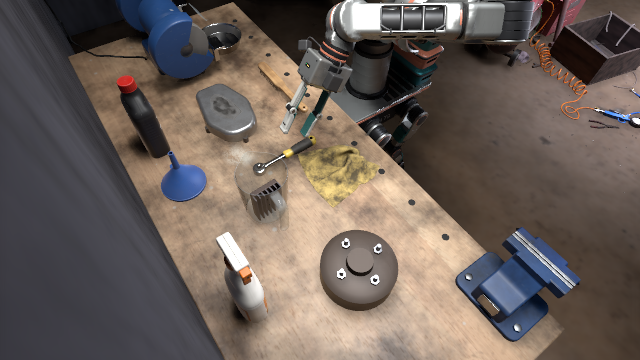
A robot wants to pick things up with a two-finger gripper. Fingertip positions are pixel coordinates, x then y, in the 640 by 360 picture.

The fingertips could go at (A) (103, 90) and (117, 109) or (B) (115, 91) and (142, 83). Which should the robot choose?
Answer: B

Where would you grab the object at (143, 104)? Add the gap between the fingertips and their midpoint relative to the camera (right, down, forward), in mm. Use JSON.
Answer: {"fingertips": [[115, 94], [144, 86]], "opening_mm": 69, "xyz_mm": [-454, -214, 928]}

